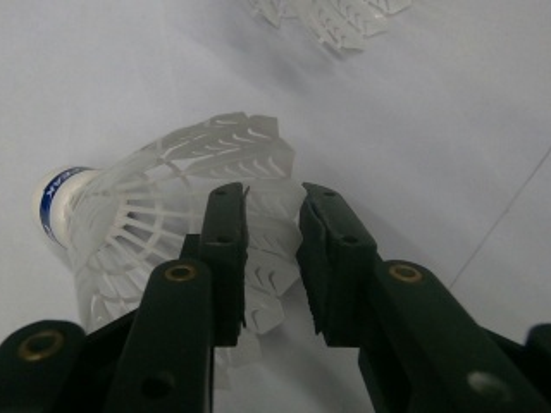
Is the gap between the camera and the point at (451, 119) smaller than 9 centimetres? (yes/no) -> No.
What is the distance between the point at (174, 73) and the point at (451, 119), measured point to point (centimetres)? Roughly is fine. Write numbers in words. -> Ten centimetres.
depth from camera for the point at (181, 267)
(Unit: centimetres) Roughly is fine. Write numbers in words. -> Seven centimetres.
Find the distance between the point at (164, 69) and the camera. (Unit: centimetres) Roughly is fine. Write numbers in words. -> Fourteen centimetres.
